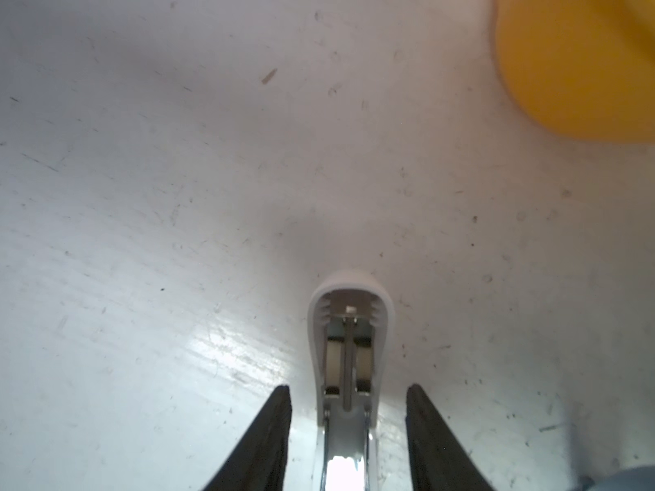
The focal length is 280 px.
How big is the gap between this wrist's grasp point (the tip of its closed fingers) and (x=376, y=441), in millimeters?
42

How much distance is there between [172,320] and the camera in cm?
12.7

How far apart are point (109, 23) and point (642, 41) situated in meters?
0.18

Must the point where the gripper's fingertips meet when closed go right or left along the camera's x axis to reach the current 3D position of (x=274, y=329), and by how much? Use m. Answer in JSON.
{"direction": "left", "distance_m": 0.029}

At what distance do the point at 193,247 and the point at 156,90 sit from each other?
6.5cm

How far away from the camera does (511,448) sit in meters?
0.12

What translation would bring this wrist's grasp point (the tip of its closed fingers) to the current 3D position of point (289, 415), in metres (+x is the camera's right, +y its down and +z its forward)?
(-0.019, 0.005, 0.000)

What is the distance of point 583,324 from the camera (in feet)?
0.36

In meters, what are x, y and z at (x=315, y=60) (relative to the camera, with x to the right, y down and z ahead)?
(-0.004, -0.075, 0.118)

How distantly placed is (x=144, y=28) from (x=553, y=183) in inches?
7.38

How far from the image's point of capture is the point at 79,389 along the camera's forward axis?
0.13m

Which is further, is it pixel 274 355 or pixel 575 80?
pixel 274 355

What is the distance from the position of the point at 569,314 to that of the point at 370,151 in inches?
4.28

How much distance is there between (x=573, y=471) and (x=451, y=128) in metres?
0.15

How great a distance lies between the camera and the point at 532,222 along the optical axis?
0.11 meters

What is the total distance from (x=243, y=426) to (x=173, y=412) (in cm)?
3.1

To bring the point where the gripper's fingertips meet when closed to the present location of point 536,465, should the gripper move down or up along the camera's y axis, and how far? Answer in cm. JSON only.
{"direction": "down", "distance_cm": 4.1}

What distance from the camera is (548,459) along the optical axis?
0.11 metres

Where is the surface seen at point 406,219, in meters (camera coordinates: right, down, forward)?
(0.035, -0.010, 0.117)

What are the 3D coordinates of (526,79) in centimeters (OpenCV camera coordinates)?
(7.2, -5.6, 9.3)

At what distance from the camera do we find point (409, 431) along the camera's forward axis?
9.2 centimetres

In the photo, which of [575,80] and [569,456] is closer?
[575,80]

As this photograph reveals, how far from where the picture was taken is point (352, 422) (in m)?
0.10

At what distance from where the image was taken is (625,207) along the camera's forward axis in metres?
0.11

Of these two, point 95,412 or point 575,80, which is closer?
point 575,80
